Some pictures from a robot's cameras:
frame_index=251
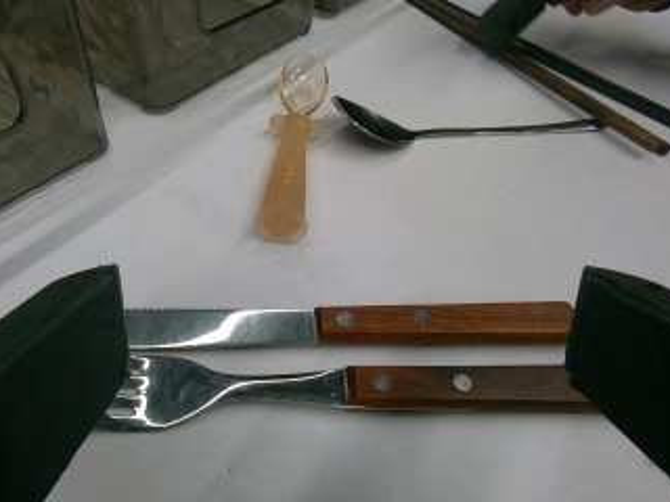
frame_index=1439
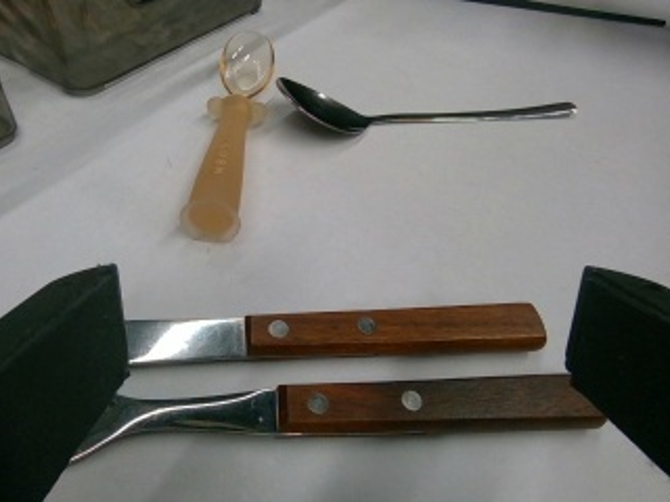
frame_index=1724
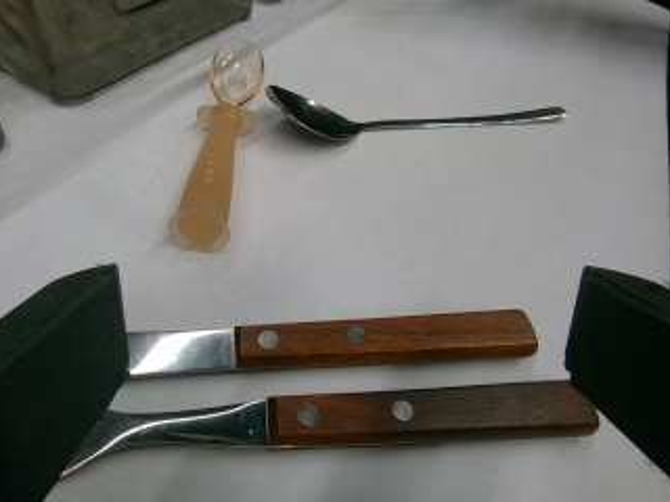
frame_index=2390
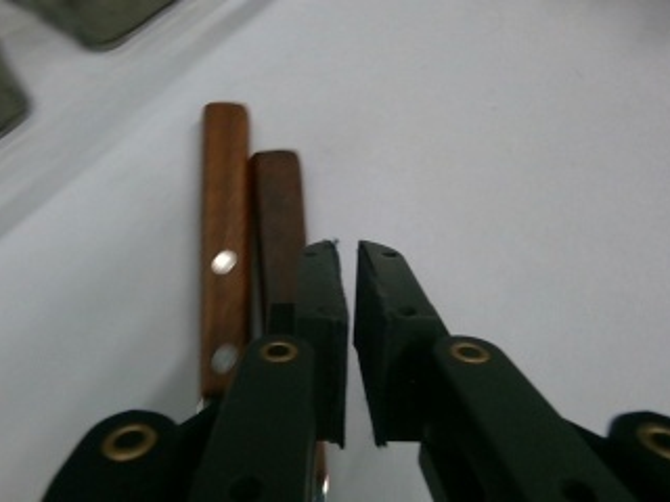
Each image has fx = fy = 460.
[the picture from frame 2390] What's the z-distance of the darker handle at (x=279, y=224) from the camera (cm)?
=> 13.7 cm.
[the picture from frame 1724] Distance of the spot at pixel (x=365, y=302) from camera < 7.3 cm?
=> No.
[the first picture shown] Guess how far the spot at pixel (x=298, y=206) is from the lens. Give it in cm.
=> 18.7 cm.
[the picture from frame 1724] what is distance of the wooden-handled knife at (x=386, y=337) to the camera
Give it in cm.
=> 14.3 cm.
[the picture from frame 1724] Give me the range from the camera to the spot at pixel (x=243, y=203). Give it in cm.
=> 18.3 cm.
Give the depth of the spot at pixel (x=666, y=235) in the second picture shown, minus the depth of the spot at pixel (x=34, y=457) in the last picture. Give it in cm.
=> 11.1 cm.
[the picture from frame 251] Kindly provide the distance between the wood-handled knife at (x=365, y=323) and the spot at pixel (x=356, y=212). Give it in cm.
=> 6.5 cm.
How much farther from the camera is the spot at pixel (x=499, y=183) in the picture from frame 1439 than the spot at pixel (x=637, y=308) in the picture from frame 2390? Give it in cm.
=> 7.0 cm.
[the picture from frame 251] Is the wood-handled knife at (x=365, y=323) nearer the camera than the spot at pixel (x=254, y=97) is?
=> Yes.
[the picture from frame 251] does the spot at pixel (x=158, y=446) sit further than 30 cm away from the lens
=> No.
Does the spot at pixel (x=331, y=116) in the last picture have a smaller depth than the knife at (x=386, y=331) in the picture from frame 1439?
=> No.
